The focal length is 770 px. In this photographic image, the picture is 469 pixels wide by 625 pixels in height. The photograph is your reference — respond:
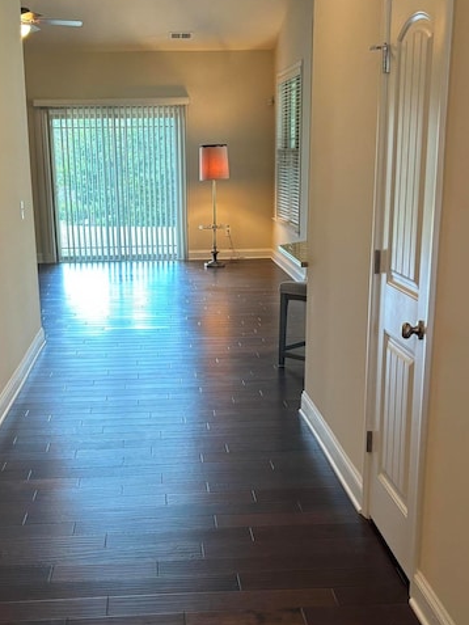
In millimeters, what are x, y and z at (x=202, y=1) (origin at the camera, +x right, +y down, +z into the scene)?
(-383, -3553, 9177)

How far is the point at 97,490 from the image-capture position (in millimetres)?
3510

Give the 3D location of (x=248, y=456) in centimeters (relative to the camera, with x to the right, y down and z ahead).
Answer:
(7, 74, 392)

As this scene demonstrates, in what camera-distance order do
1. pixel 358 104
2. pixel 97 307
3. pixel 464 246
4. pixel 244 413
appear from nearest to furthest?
pixel 464 246, pixel 358 104, pixel 244 413, pixel 97 307

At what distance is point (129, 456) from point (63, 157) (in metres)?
7.55

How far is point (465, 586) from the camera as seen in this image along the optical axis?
219cm

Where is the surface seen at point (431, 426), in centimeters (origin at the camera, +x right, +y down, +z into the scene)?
(62, 36, 245)

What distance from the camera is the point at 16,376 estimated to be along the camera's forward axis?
4997 millimetres

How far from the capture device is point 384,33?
2.95 metres

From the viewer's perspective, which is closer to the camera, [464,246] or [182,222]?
[464,246]

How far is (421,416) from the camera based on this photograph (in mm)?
2511

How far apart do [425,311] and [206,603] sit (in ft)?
4.04

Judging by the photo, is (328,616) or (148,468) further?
(148,468)

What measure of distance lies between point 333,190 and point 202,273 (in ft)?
19.8

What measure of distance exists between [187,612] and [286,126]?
7905 millimetres

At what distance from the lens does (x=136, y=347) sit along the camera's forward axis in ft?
20.1

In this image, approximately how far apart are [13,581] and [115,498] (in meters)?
0.76

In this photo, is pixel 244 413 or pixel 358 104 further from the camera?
pixel 244 413

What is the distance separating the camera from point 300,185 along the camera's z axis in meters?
8.76

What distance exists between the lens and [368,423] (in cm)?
317

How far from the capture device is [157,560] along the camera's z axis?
290cm

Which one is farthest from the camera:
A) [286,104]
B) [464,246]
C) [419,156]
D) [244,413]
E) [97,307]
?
[286,104]

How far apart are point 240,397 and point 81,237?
6578 mm
